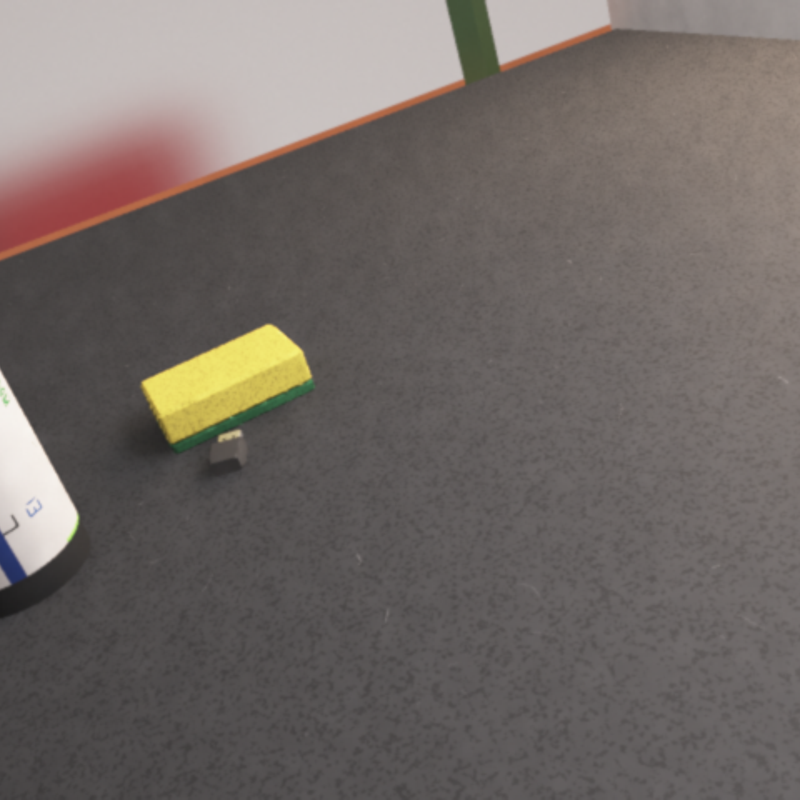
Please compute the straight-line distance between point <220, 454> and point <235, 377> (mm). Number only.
53
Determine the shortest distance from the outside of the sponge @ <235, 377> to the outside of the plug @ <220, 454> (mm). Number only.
14
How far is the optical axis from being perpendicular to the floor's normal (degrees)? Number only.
28
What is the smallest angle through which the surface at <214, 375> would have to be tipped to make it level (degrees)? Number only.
0
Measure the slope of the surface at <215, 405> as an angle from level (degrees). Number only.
90
